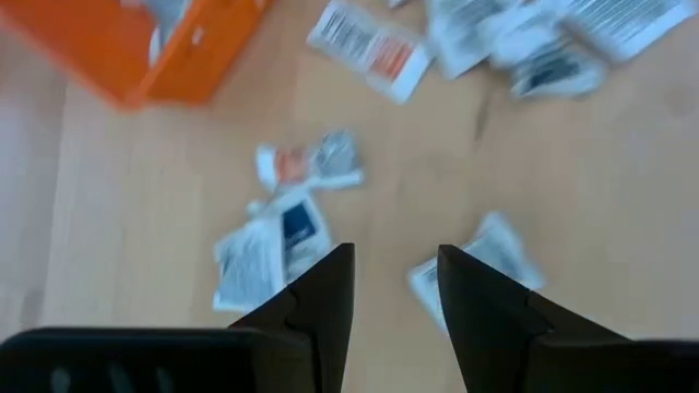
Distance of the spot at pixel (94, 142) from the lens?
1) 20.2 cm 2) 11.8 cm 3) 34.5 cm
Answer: 1
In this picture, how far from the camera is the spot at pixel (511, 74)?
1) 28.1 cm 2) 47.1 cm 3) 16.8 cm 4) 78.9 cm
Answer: 3
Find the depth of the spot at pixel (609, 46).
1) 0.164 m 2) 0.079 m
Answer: 1
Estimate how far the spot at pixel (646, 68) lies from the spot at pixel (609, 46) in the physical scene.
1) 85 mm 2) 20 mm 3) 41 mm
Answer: 2
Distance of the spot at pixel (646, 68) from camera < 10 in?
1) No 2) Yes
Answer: 2
